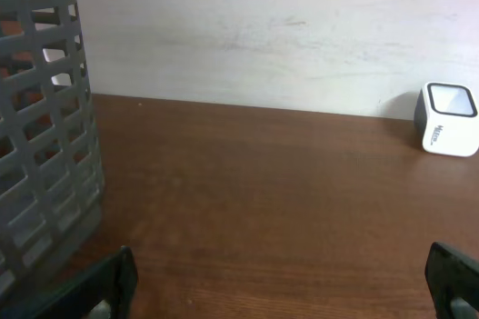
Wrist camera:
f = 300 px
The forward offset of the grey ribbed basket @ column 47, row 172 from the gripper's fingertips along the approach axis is 0.128 metres.
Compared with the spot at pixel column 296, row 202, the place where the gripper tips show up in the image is lower.
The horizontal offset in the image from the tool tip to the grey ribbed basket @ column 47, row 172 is 0.184 metres left.
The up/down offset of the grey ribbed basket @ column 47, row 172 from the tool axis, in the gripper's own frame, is 0.040 metres down.
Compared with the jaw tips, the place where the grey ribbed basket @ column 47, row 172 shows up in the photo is higher.
